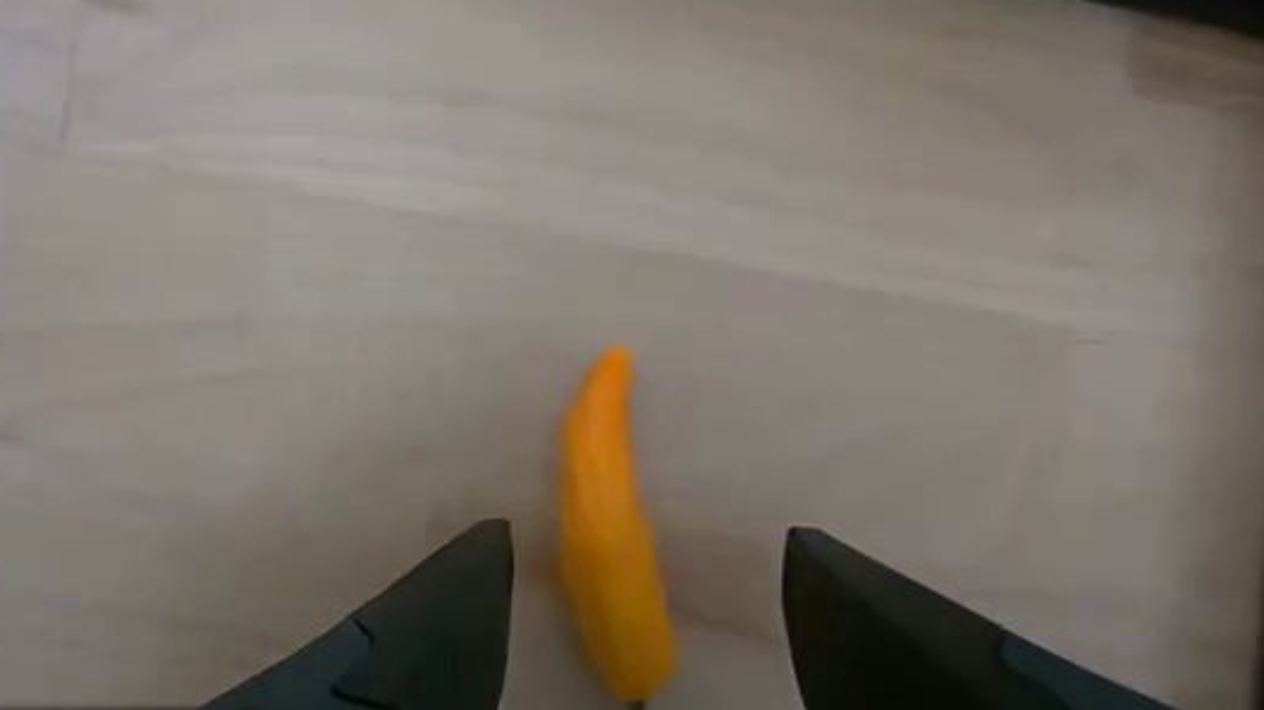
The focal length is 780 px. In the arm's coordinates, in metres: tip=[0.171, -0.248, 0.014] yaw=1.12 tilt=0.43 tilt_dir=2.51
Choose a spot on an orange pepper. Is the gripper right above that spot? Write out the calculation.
Orange pepper: at (615, 536)
Where the gripper would land: (647, 546)
Gap right in the picture ≈ -0.005 m
Gap up in the picture ≈ 0.002 m
Picture right, in the arm's axes = (cos(yaw), sin(yaw)) = (cos(1.12), sin(1.12)) = (0.436, 0.900)
Picture up, in the arm's axes = (-sin(yaw), cos(yaw)) = (-0.900, 0.436)
Move = gap right * picture right + gap up * picture up = -0.005 * (0.436, 0.900) + 0.002 * (-0.900, 0.436) = (-0.004, -0.004) m
Target = tip + move = (0.171, -0.248) + (-0.004, -0.004) = (0.167, -0.252) m
Distance to move = sqrt((-0.004)^2 + (-0.004)^2) = 0.006 m
Lined up (within 0.02 m)? 0.006 < 0.02, so yes
